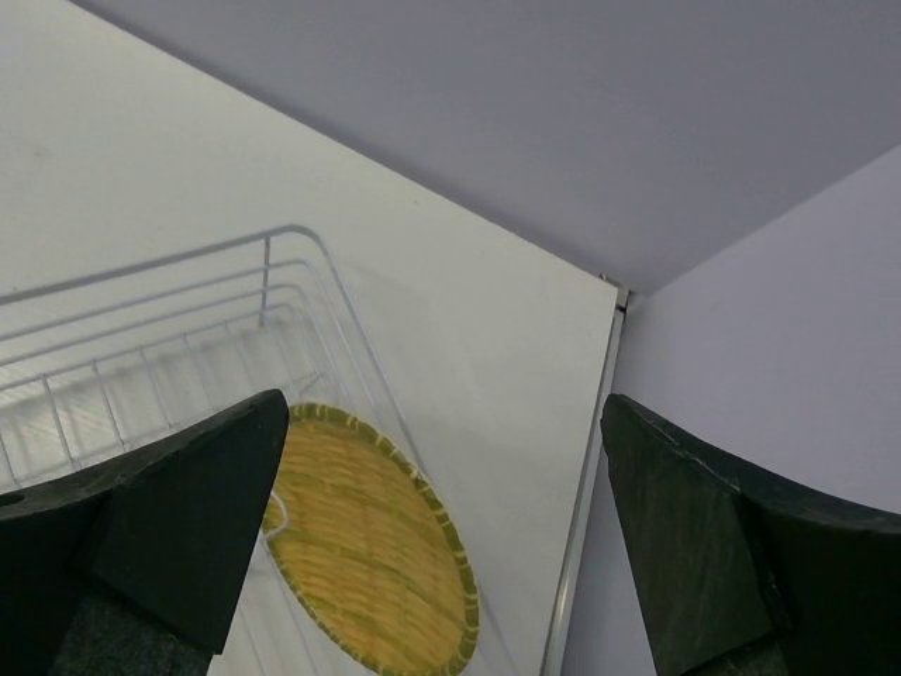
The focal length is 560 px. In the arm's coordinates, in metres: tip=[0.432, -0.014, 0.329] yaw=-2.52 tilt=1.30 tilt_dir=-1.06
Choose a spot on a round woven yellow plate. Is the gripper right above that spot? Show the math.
Round woven yellow plate: at (335, 468)
Going straight down, the gripper lands at: (330, 492)
Error right in the picture: about 0.000 m
Error up in the picture: about 0.011 m
Picture right, in the arm's axes = (cos(yaw), sin(yaw)) = (cos(-2.52), sin(-2.52)) = (-0.813, -0.582)
Picture up, in the arm's axes = (-sin(yaw), cos(yaw)) = (0.582, -0.813)
Move = error right * picture right + error up * picture up = 0.000 * (-0.813, -0.582) + 0.011 * (0.582, -0.813) = (0.006, -0.009) m
Goal = tip + move = (0.432, -0.014) + (0.006, -0.009) = (0.438, -0.023) m
Length of the move = sqrt(0.006^2 + (-0.009)^2) = 0.011 m
Lined up (within 0.02 m)? 0.011 < 0.02, so yes
